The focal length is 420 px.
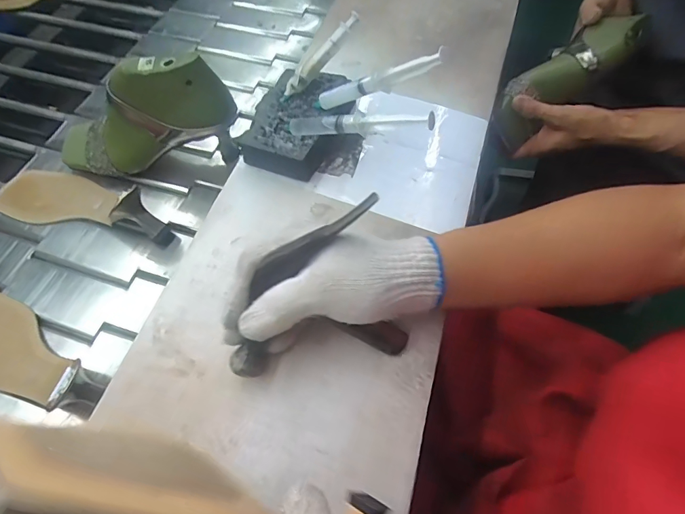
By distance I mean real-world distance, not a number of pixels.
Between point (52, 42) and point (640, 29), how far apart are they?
87.1 centimetres

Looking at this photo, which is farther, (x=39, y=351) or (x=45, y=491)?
(x=39, y=351)

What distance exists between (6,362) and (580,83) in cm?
72.6

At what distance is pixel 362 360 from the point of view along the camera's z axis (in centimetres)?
34.7

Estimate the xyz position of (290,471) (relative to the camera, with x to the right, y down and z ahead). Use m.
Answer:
(-0.038, 0.159, 0.311)

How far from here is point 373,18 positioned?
1.893ft

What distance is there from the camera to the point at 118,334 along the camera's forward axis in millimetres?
430

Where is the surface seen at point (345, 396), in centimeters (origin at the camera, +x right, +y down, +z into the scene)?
(0.3, 11.0, 33.1)

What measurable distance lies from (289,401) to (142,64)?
36.7cm

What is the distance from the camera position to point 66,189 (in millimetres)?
520

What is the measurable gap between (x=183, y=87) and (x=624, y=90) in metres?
0.57

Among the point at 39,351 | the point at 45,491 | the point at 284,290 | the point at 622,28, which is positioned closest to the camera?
the point at 45,491

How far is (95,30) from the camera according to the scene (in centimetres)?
70.7

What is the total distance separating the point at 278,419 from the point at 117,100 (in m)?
0.37

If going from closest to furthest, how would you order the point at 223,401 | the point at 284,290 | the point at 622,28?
1. the point at 284,290
2. the point at 223,401
3. the point at 622,28

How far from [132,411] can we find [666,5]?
74.5 centimetres

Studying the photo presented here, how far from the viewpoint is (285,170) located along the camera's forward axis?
45.7 centimetres

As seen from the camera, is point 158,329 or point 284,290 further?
point 158,329

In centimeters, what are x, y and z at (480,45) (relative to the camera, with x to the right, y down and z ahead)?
(18.9, -28.8, 57.3)

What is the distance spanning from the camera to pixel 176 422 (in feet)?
1.08

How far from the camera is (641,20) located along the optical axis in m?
0.53

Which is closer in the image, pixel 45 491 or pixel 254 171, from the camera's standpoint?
pixel 45 491

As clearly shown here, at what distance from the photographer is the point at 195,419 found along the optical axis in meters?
0.33
